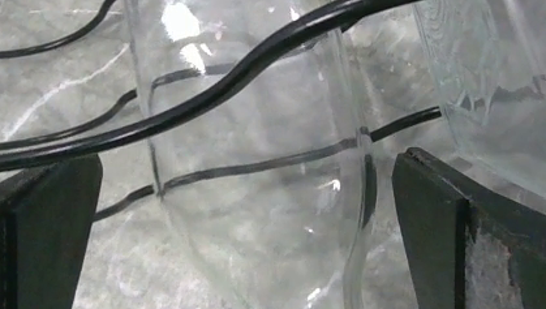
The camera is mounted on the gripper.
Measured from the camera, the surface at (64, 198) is 13 cm away.
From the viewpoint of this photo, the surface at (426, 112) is 18 cm away.
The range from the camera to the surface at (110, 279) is 22 cm.
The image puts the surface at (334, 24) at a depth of 7 cm.
